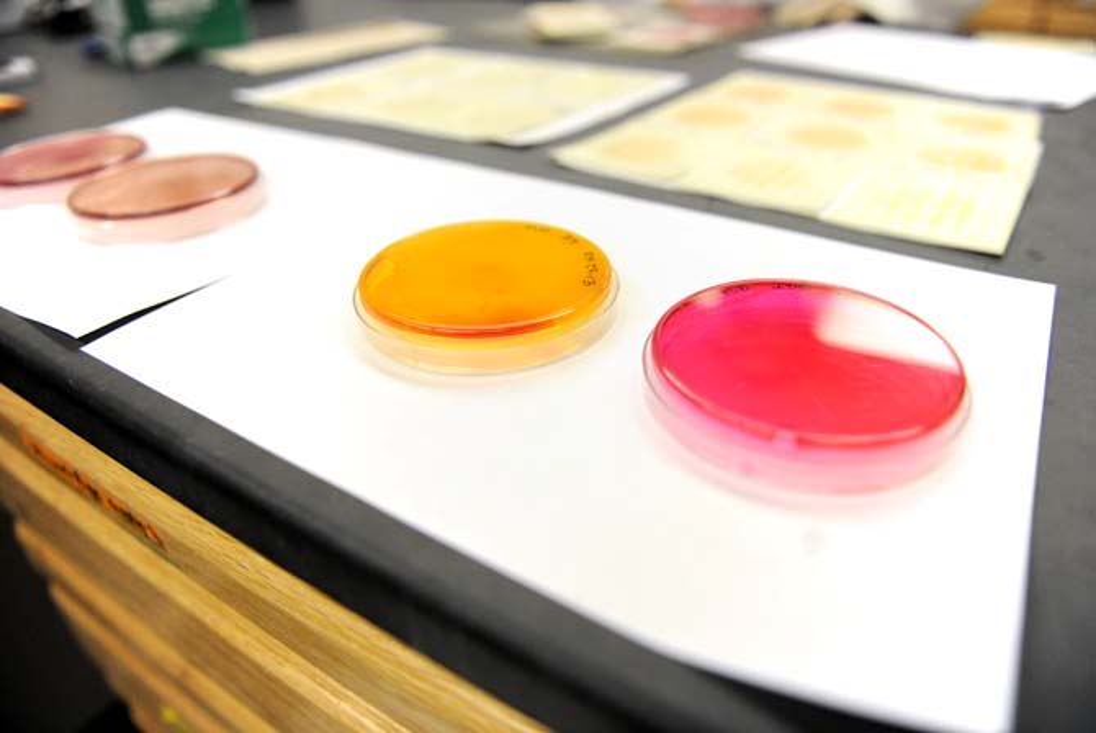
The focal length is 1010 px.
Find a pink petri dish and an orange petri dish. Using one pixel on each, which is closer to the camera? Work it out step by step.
Pink petri dish: at (805, 388), depth: about 30.0 cm
Orange petri dish: at (485, 296), depth: about 35.1 cm
Compare the depths: 30.0 < 35.1
Answer: pink petri dish
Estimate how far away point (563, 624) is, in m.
0.260
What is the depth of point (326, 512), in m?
0.291
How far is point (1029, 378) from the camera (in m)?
0.332
